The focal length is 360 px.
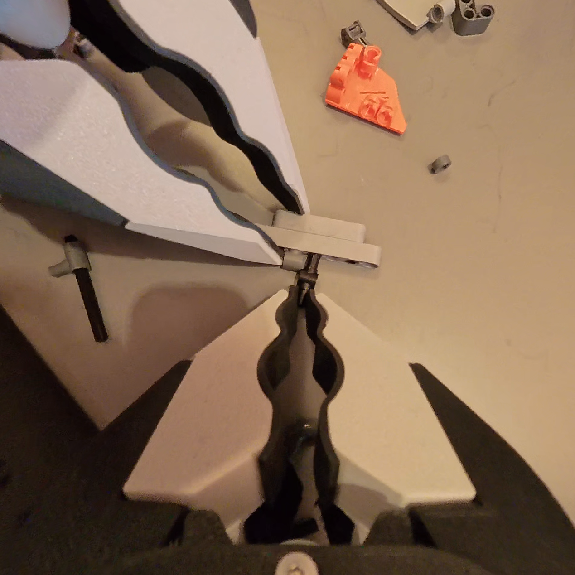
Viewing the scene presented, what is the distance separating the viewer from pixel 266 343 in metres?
0.099

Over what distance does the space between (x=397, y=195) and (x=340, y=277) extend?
46 millimetres

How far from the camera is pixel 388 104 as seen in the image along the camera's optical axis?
0.168 meters

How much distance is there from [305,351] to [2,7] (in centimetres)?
13.3

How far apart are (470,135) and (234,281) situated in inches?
4.98

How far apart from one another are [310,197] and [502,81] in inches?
4.20

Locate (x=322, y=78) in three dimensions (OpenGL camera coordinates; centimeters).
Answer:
(1.7, 9.6, -18.2)

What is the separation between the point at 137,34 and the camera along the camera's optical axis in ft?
0.326

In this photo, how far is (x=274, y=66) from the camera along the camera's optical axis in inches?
7.27

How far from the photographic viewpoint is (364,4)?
0.625ft

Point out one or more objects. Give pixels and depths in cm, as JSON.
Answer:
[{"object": "small dark pin", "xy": [306, 271], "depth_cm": 15.6}, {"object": "grey collar", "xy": [78, 257], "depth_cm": 15.9}]

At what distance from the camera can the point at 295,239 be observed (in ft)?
0.511

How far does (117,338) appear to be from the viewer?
156mm

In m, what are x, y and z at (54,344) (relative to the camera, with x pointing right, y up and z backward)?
(-0.098, -0.025, -0.156)

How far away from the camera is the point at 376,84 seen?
0.583ft
